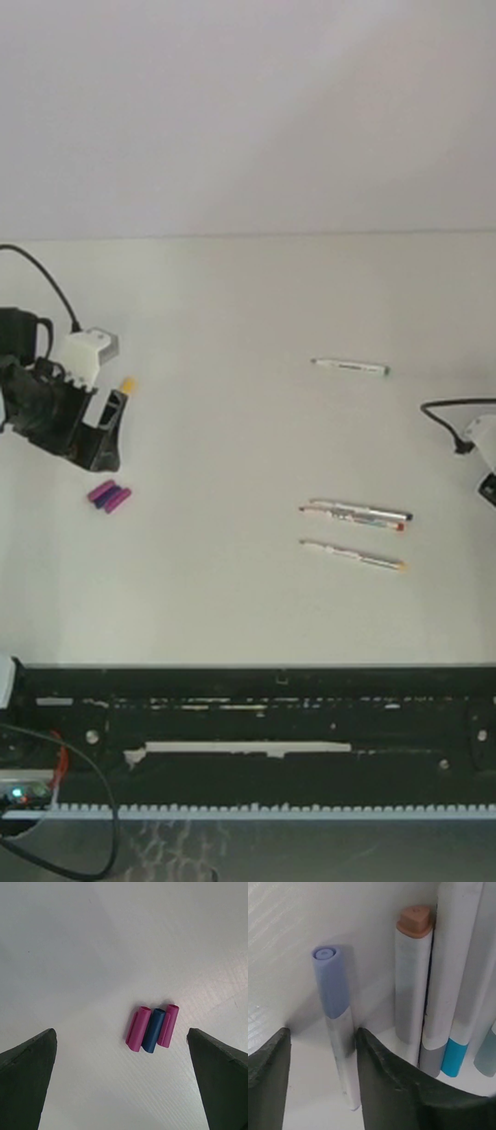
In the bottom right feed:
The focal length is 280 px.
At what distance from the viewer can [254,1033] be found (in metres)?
0.144

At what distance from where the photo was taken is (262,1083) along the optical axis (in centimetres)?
7.7

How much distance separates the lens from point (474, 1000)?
0.127m

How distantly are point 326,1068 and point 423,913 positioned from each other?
11.1cm

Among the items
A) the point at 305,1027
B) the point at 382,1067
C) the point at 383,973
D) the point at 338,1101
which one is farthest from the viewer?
the point at 338,1101

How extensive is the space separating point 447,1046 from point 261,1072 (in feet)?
0.323

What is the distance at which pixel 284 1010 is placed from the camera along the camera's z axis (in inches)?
5.27

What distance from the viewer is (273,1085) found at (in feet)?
0.291

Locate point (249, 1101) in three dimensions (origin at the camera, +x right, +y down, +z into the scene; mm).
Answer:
(-28, 22, 62)

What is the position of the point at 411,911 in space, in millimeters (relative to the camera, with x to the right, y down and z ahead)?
(13, -33, 102)

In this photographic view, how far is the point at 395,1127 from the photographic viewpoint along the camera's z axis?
0.063 meters

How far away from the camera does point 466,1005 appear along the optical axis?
129 millimetres

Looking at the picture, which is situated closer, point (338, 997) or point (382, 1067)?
point (382, 1067)

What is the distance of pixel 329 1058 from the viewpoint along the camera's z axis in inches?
6.52

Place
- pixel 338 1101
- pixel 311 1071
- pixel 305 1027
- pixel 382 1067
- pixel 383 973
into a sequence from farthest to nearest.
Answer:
pixel 338 1101 → pixel 311 1071 → pixel 305 1027 → pixel 383 973 → pixel 382 1067

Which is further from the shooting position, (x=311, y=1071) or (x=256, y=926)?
(x=311, y=1071)

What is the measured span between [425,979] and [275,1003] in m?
0.069

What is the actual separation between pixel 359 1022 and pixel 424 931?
60 millimetres

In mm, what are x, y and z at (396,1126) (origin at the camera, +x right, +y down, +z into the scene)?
(5, 26, 63)

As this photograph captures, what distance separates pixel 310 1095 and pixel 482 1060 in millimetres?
112

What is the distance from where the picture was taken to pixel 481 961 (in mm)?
113

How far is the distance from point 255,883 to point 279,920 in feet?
0.050

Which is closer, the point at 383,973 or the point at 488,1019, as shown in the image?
the point at 383,973
